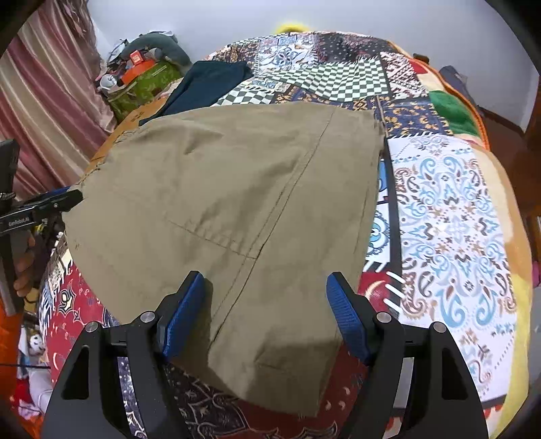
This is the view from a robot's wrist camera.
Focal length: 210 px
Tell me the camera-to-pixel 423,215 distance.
approximately 13.7 centimetres
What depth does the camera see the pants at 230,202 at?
approximately 15.5 centimetres
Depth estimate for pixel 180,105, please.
approximately 43.4 centimetres
